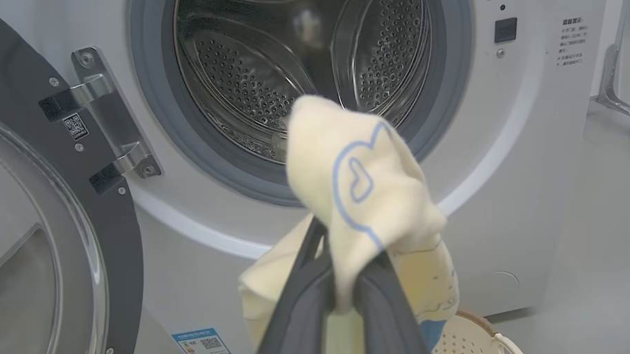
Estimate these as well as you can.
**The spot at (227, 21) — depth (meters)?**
0.341 m

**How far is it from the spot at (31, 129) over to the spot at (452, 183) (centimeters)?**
36.7 cm

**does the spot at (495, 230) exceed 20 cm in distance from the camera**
yes

